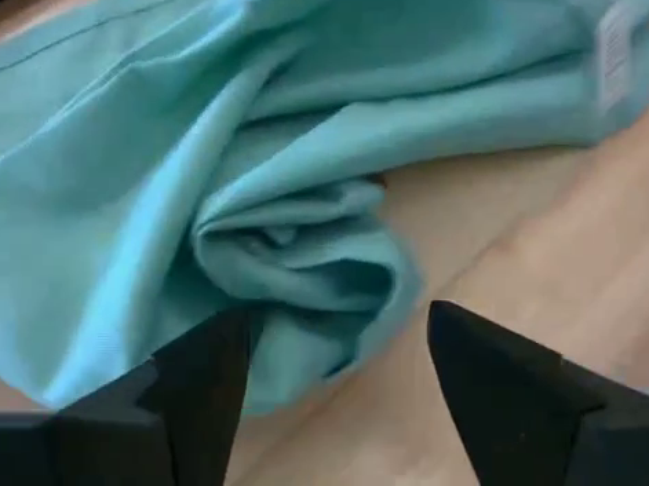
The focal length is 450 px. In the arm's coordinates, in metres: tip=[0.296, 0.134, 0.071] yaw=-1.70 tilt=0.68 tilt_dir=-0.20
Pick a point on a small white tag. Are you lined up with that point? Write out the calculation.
Small white tag: at (609, 59)
Where the gripper would land, going straight down: (321, 345)
Offset right in the picture ≈ 0.140 m
Offset up in the picture ≈ 0.132 m
Picture right, in the arm's axes = (cos(yaw), sin(yaw)) = (cos(-1.70), sin(-1.70)) = (-0.129, -0.992)
Picture up, in the arm's axes = (-sin(yaw), cos(yaw)) = (0.992, -0.129)
Move = offset right × picture right + offset up × picture up = 0.140 × (-0.129, -0.992) + 0.132 × (0.992, -0.129) = (0.113, -0.156) m
New position = tip + move = (0.296, 0.134) + (0.113, -0.156) = (0.409, -0.022) m
Length of the move = √(0.113² + (-0.156)²) = 0.193 m
Lined up (within 0.02 m)? 0.193 ≥ 0.02, so no
